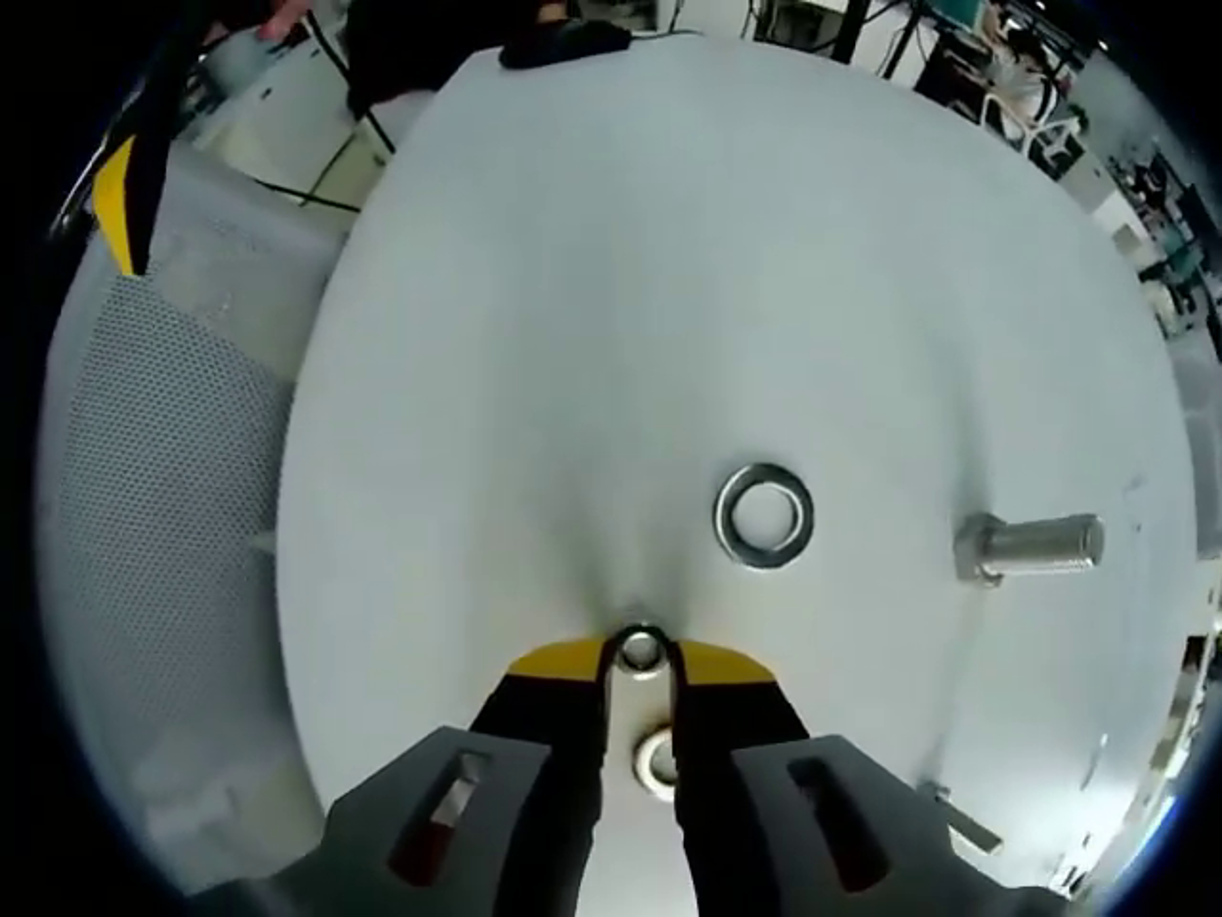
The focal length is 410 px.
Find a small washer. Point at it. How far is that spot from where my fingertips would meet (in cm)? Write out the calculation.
Where the fingertips would meet: at (636, 652), depth ≈ 12.5 cm
Small washer: at (757, 476), depth ≈ 12.7 cm
Ahead = object depth − fingertip depth = 12.7 − 12.5 = 0.2 cm
Right of the fingertips ≈ 3.9 cm
Down from the fingertips ≈ -5.9 cm
Straight-line distance = √(ahead² + right² + down²) = √(0.2² + 3.9² + (-5.9)²) = 7.1 cm
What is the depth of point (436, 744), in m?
0.05
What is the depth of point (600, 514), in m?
0.13
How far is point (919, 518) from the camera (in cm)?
12.3
